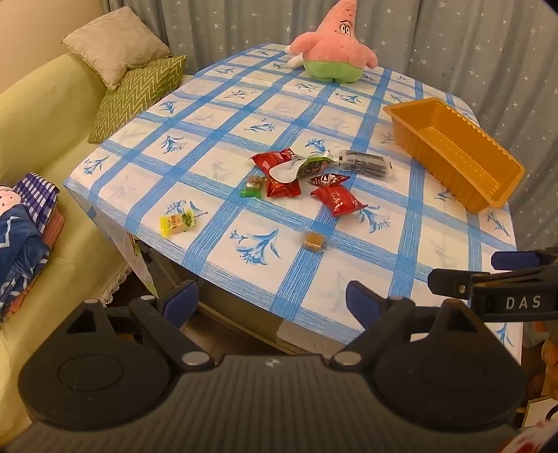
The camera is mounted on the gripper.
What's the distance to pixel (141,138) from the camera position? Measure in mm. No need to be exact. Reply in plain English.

Along the camera's viewing axis, pixel (141,138) is 440 mm out.

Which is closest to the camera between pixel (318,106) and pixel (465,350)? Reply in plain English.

Comparing pixel (318,106) and pixel (465,350), the smaller distance from the camera belongs to pixel (465,350).

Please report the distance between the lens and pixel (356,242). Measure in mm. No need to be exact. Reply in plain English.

From the viewpoint of this photo, pixel (356,242) is 312 mm away.

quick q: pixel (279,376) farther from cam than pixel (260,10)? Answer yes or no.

No.

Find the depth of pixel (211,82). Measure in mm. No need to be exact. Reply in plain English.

The camera sees pixel (211,82) at a depth of 584 mm.

